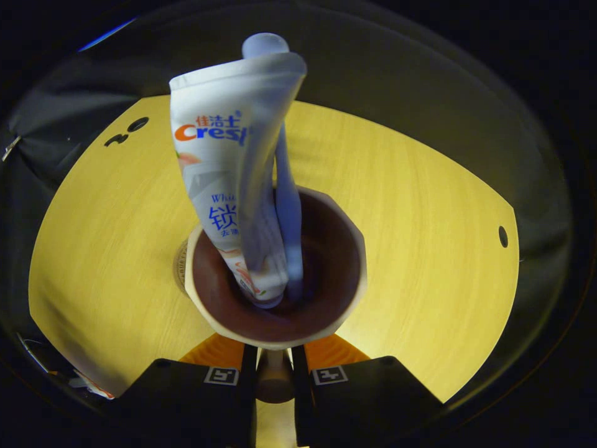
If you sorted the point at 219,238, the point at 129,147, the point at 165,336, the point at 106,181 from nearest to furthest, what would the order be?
1. the point at 219,238
2. the point at 165,336
3. the point at 106,181
4. the point at 129,147

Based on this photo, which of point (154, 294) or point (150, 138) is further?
point (150, 138)

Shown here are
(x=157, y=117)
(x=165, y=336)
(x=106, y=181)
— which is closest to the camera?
(x=165, y=336)

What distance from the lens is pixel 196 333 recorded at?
17.0 centimetres

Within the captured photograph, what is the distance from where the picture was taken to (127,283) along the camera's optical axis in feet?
0.572

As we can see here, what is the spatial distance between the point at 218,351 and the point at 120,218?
0.263 meters

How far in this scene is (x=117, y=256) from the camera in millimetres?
183

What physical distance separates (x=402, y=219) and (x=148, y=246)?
1.115ft

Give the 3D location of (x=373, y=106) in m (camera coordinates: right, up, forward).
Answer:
(0.133, 0.221, 0.261)

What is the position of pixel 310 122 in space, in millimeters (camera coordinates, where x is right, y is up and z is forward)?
(27, 197, 302)

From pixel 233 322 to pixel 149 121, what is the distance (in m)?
0.456

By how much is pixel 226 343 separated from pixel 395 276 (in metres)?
0.210

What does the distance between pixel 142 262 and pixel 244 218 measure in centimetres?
21.8

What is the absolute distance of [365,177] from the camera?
0.889 ft

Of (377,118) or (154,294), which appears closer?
(154,294)

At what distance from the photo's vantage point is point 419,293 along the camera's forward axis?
8.51 inches

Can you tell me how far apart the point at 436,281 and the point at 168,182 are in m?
0.411

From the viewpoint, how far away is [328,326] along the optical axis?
0.072 meters

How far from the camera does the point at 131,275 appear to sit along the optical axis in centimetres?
17.9

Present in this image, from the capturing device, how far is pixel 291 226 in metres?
0.089

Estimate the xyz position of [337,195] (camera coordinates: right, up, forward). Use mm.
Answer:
(51, 41, 253)

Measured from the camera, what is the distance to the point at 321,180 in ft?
0.849
